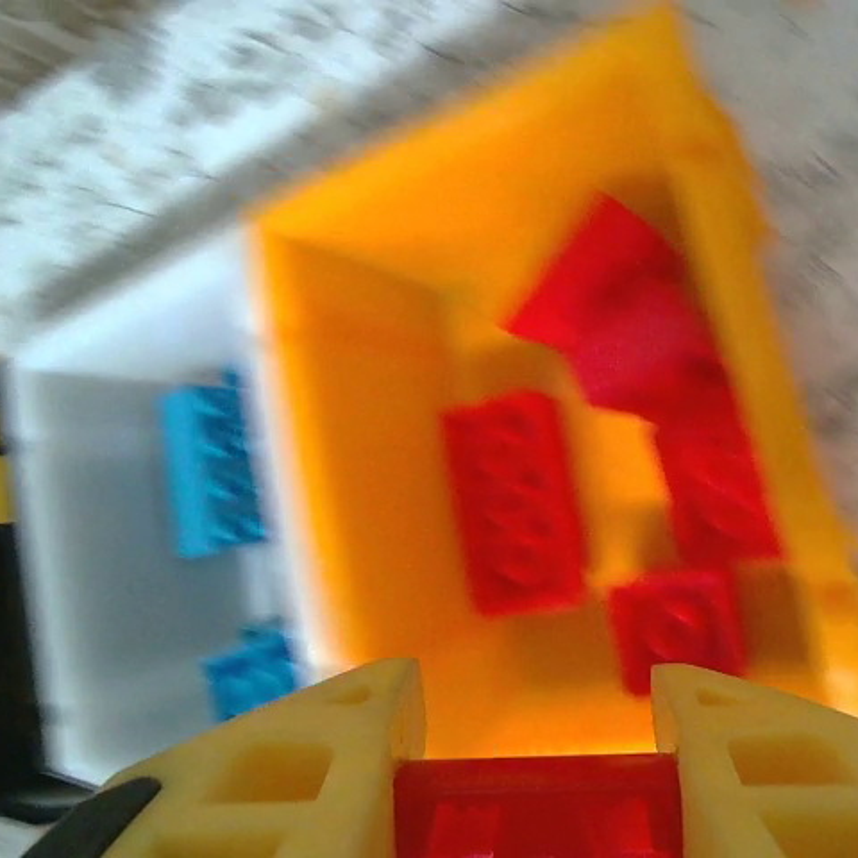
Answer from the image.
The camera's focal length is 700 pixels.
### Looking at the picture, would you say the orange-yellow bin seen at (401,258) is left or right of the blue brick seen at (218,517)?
Right

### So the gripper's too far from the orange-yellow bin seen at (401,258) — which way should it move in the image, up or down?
Up

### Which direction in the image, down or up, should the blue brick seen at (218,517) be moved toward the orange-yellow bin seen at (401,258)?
Up

